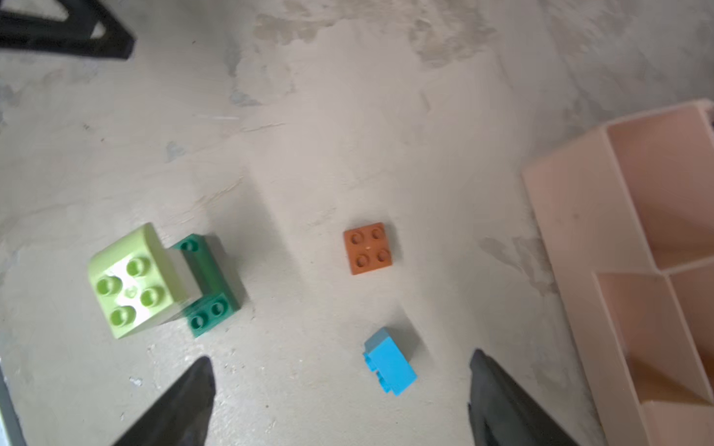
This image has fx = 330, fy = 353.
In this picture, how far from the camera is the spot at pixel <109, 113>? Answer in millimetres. About 268 mm
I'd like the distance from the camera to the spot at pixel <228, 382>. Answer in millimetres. About 252 mm
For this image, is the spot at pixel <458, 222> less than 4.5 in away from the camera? No
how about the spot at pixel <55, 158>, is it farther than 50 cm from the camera No
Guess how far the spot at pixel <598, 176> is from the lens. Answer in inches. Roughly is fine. About 8 in
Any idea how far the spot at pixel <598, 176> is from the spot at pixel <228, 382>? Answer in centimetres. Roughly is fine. About 28 cm
